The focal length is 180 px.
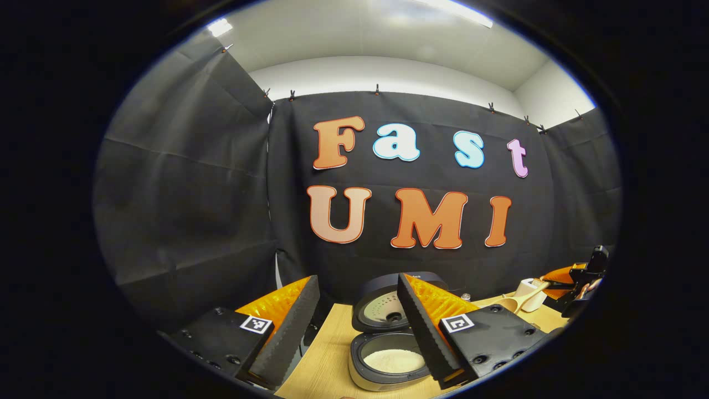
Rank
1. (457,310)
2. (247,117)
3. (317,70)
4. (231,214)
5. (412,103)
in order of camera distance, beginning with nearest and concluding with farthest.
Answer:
1. (457,310)
2. (231,214)
3. (247,117)
4. (412,103)
5. (317,70)

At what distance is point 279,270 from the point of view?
912 mm

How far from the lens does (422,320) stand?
80 millimetres

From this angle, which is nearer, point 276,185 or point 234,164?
point 234,164

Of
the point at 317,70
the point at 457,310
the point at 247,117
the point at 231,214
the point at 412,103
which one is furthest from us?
the point at 317,70

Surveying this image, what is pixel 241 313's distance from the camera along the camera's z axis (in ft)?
0.23

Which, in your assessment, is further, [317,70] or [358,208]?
[317,70]

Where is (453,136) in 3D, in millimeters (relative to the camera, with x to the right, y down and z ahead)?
(527, -395, 762)

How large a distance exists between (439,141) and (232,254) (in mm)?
1123

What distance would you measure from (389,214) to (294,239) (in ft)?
1.78

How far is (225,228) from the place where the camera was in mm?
567

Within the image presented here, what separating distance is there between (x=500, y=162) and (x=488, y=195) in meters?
0.25

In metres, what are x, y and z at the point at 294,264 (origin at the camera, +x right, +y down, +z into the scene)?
(-0.338, 0.405, 0.928)

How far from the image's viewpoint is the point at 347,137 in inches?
34.25

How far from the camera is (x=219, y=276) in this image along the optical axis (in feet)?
1.52

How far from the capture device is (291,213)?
93.5cm

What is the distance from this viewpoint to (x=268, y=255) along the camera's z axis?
2.740ft

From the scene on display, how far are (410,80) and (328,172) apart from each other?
2.865ft

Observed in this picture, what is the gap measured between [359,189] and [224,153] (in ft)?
2.11

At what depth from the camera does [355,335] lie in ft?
1.68

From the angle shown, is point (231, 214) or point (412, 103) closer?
point (231, 214)

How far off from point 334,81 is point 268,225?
1.11m

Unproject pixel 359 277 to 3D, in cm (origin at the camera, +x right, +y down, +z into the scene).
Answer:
(3.2, 43.3, 82.1)
